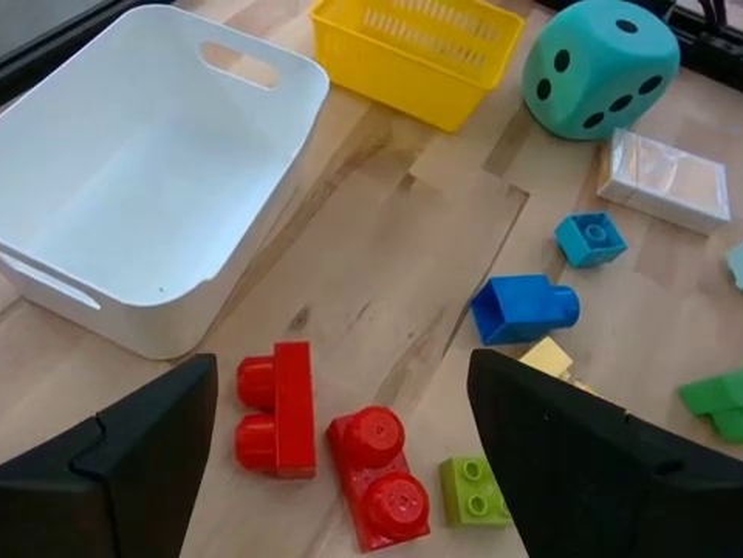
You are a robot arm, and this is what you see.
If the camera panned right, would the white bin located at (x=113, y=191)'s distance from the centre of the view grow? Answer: yes
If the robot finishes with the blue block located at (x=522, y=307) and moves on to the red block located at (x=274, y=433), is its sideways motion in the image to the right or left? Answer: left
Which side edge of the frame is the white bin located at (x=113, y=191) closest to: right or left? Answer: left
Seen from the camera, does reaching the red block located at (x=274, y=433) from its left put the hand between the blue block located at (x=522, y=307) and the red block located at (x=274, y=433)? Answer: no
